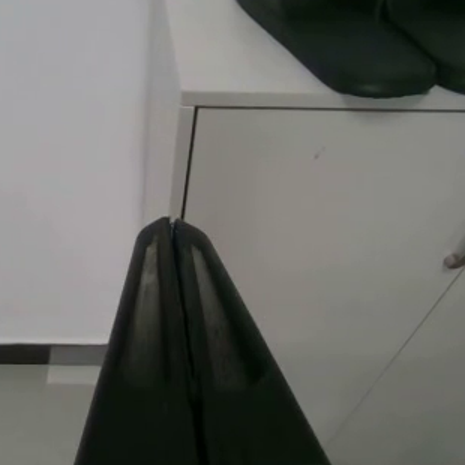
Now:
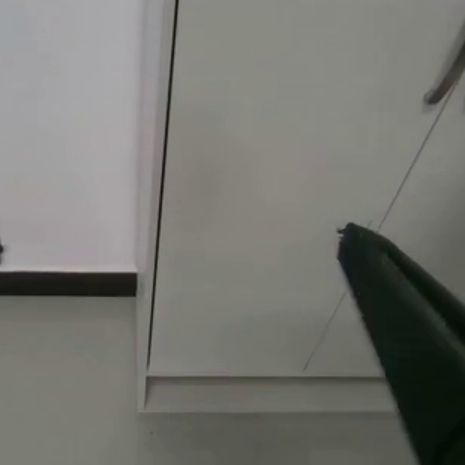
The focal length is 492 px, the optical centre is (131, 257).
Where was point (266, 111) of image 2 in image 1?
[278, 277]
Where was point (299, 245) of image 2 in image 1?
[308, 375]
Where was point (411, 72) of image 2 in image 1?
[432, 243]
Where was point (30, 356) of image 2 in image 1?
[30, 431]
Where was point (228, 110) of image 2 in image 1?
[239, 277]
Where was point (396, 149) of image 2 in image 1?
[413, 301]
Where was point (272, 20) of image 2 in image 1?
[287, 206]
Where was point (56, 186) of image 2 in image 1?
[55, 269]
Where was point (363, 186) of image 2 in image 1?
[377, 331]
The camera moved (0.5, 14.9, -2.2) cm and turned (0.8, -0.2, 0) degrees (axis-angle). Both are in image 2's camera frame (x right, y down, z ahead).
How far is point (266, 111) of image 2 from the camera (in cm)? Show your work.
Same point in image 1: (278, 277)
Lens distortion: small
With the camera's turn undone = (278, 277) rotated by (-0.8, 0.2, 0) degrees = (280, 284)
Shift in y = 284 - 111 = 173 px
Pixels from centre = 284 - 257 = 27 px
Depth = (focal length * move down - pixels from centre * move ahead) / shift = (492 * 14.9 - 27 * (-2.2)) / 173 = (7330.8 - (-59.4)) / 173 = 7390.2 / 173 = 42.7 cm
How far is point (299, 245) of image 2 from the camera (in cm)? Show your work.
Same point in image 1: (308, 375)
Lens distortion: small
With the camera's turn undone = (308, 375) rotated by (-0.8, 0.2, 0) degrees = (311, 382)
Shift in y = 382 - 245 = 137 px
Pixels from centre = 382 - 257 = 125 px
Depth = (focal length * move down - pixels from centre * move ahead) / shift = (492 * 14.9 - 125 * (-2.2)) / 137 = (7330.8 - (-275)) / 137 = 7605.8 / 137 = 55.5 cm
